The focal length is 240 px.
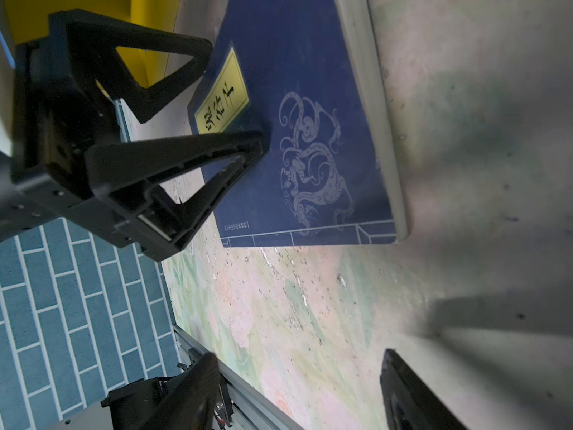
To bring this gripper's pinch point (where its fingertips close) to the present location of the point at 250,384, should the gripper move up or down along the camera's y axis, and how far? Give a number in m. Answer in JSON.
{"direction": "down", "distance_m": 0.131}

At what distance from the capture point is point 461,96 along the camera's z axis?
0.075 meters

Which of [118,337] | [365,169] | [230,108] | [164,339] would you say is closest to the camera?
[365,169]

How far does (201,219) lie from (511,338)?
13.9 cm

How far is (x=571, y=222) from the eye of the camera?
0.197 feet

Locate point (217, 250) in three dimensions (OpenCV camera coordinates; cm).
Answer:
(-7.9, 4.0, 28.3)

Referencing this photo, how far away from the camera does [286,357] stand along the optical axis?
19.8 cm

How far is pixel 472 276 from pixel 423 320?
0.091 ft

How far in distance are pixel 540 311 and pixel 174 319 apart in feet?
2.567

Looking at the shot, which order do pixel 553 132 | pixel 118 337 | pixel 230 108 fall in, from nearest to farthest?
pixel 553 132, pixel 230 108, pixel 118 337

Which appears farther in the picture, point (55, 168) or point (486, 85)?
point (55, 168)

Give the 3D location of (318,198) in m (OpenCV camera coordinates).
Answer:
(0.016, -0.007, 0.119)

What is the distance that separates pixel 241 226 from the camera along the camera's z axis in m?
0.202

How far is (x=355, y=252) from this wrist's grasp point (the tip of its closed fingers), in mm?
56

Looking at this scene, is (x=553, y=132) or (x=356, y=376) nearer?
(x=553, y=132)

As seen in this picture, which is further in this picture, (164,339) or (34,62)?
(164,339)

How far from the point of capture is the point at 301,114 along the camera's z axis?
11.6 cm

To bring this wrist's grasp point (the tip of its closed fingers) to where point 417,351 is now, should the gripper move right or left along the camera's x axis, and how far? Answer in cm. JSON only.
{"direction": "right", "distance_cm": 5.4}

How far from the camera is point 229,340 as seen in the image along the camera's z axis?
31.1cm

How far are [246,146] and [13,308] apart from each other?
72.4 centimetres

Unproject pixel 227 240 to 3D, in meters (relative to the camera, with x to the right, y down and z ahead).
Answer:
(-0.056, 0.024, 0.235)

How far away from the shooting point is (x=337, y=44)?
92 mm

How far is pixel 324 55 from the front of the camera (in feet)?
0.322

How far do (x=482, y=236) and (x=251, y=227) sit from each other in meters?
0.143

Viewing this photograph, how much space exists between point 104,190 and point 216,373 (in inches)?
2.94

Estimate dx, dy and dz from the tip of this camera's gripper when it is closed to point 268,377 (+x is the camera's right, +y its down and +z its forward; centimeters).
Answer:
(-2.0, 9.5, 14.2)

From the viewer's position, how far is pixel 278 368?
21.4cm
